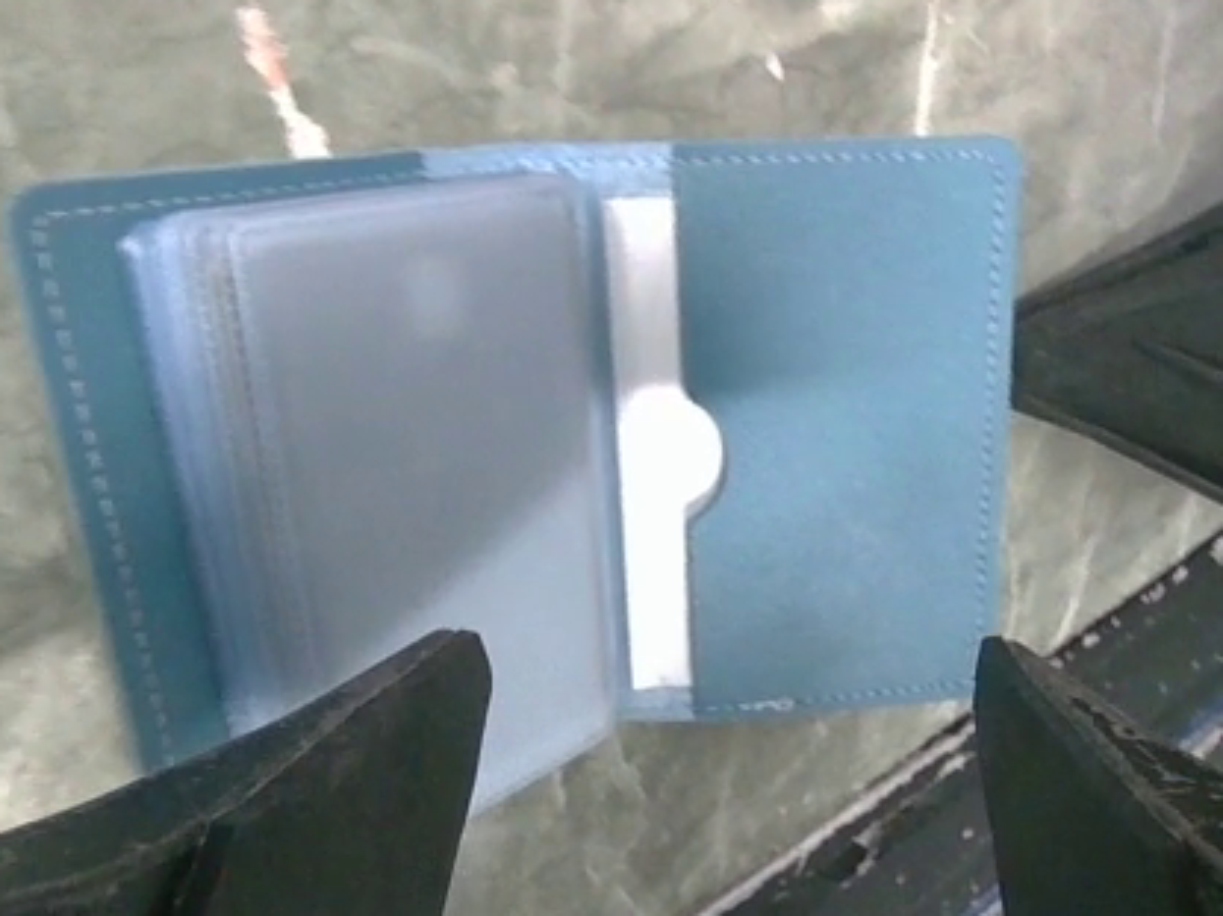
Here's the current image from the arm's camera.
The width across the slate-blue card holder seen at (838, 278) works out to 4 inches.
